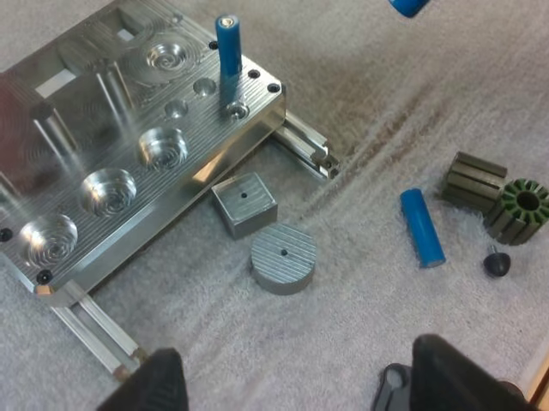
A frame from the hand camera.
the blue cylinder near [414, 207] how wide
~1.8 centimeters
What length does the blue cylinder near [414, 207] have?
~6.6 centimeters
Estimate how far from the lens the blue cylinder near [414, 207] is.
~42.4 centimeters
